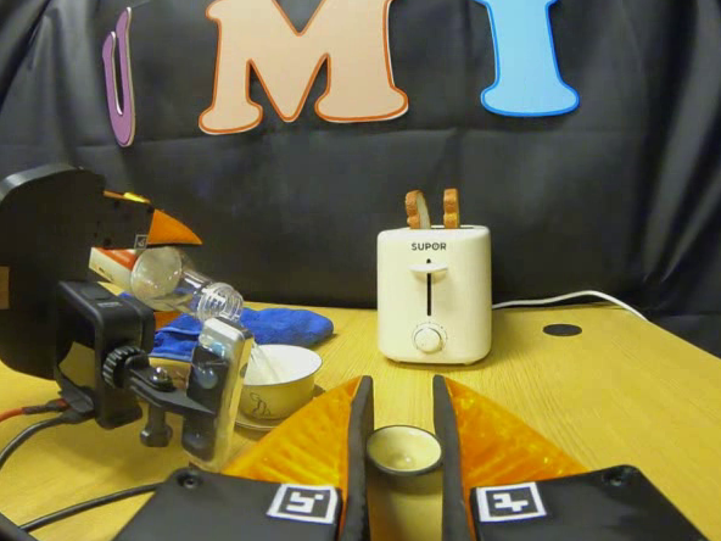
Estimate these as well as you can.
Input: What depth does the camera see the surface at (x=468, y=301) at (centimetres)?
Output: 39.8 cm
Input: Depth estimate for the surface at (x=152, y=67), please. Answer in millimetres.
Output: 620 mm
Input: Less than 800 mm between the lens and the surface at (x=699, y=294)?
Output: Yes
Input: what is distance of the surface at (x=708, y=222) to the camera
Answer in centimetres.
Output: 45.9 cm
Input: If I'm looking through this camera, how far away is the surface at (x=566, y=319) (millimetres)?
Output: 548 mm
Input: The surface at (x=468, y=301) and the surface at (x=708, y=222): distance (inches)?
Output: 19.3 in
